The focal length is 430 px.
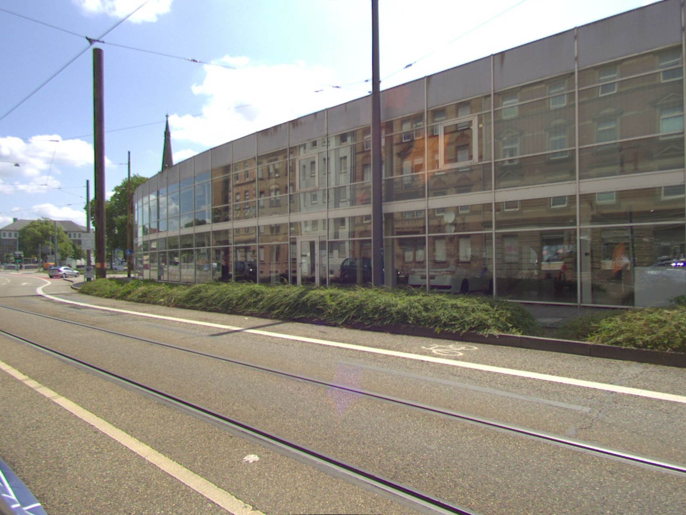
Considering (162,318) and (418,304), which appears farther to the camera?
(162,318)

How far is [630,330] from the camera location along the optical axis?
640cm

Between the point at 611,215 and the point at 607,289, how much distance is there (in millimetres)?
2557

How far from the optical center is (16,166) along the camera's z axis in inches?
1417

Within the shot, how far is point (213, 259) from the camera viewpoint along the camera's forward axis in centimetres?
2207

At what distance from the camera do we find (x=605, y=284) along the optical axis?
38.1 ft

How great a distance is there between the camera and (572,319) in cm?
894

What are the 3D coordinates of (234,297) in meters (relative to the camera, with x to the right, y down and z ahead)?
(-3.15, 1.12, 12.33)

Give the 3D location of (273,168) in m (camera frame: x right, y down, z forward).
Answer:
(-3.31, -4.09, 20.25)

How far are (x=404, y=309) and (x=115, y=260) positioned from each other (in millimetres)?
79745

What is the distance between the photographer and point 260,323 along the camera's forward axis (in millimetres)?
10040

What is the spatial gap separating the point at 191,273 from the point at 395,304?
63.8 feet

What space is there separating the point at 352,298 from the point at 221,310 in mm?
4645

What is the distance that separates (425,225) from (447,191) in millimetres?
1957

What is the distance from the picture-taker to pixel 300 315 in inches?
408

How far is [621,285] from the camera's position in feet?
37.7

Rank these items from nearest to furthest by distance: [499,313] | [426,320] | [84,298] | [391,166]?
1. [499,313]
2. [426,320]
3. [391,166]
4. [84,298]

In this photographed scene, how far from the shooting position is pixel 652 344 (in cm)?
605

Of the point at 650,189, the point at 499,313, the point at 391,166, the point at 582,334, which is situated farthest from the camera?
the point at 391,166

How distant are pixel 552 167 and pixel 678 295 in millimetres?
4107

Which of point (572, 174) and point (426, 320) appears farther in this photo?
point (572, 174)

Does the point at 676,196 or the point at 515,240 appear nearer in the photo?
the point at 676,196

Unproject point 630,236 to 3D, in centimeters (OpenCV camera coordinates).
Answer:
(682, -48, 1026)
